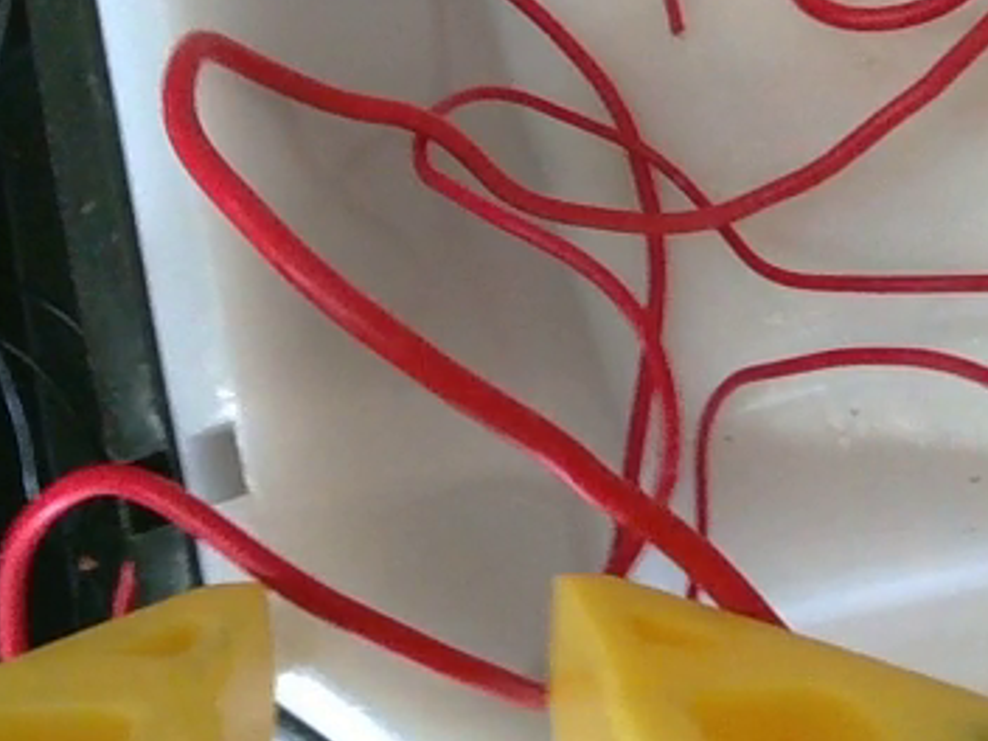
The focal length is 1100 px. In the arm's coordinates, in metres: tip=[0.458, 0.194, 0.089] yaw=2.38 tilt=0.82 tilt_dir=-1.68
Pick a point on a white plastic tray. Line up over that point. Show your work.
White plastic tray: at (882, 506)
Going straight down, the gripper lands at: (692, 541)
Offset right in the image ≈ 0.026 m
Offset up in the image ≈ 0.005 m
Image right, in the arm's axes = (cos(yaw), sin(yaw)) = (cos(2.38), sin(2.38)) = (-0.724, 0.690)
Image up, in the arm's axes = (-sin(yaw), cos(yaw)) = (-0.690, -0.724)
Move = offset right · image right + offset up · image up = 0.026 · (-0.724, 0.690) + 0.005 · (-0.690, -0.724) = (-0.022, 0.014) m
Target = tip + move = (0.458, 0.194) + (-0.022, 0.014) = (0.436, 0.208) m
Length of the move = √((-0.022)² + 0.014²) = 0.026 m
Already lined up (within 0.02 m)? 0.026 ≥ 0.02, so no
